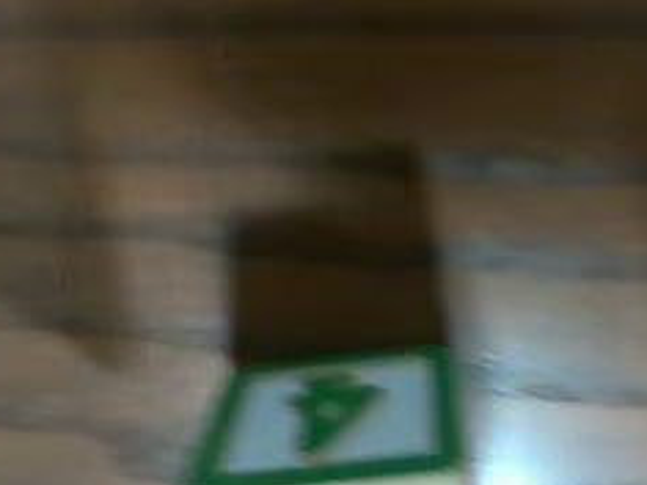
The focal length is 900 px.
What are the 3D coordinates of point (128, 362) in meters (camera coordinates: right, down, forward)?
(-0.025, 0.016, 0.120)

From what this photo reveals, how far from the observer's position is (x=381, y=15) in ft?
0.342

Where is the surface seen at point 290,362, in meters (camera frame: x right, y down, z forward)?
(-0.004, 0.016, 0.118)

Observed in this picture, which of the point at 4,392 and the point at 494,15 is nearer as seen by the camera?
the point at 494,15

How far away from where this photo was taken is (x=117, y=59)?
109mm

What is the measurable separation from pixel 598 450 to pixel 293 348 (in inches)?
1.73

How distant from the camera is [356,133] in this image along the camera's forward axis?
0.109 meters

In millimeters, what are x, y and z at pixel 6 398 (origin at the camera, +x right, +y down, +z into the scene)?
(-42, 21, 124)

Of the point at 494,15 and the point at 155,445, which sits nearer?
the point at 494,15

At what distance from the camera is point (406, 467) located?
0.288 ft

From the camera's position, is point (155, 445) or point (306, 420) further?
point (155, 445)

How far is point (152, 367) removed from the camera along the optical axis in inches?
4.74

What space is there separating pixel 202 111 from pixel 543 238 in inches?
1.76

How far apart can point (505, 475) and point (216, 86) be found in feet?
0.211

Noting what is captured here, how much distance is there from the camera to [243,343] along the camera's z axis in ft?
0.388

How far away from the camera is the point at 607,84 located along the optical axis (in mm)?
104

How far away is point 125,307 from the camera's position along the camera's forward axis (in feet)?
0.387

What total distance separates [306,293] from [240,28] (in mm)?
33

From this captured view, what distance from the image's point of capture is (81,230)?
0.379 feet

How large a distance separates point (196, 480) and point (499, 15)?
62 millimetres

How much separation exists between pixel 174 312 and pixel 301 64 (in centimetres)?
3.6
